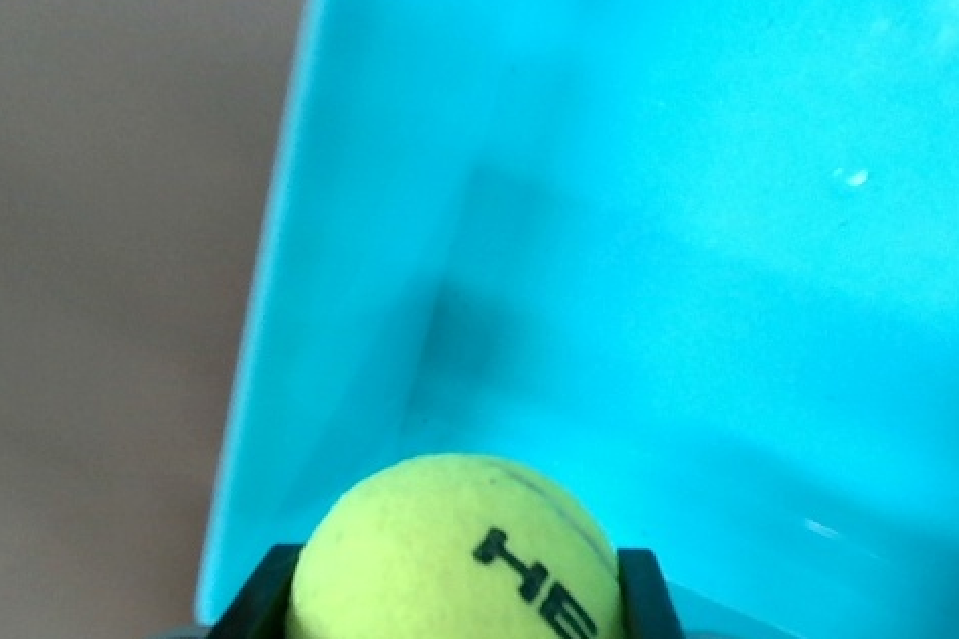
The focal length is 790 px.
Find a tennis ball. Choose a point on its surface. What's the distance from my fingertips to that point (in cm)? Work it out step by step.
Where the fingertips would meet: pixel (467, 585), depth ≈ 16.4 cm
Tennis ball: pixel (454, 625), depth ≈ 11.9 cm
Forward = object depth − fingertip depth = 11.9 − 16.4 = -4.5 cm
Right of the fingertips ≈ 0.1 cm
Down from the fingertips ≈ -1.0 cm
Total distance = √(forward² + right² + down²) = √((-4.5)² + 0.1² + (-1.0)²) = 4.6 cm
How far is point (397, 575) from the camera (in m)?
0.12
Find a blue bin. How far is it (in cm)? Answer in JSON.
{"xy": [719, 187], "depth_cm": 24.9}
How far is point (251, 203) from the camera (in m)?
0.29
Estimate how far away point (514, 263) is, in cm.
27.2
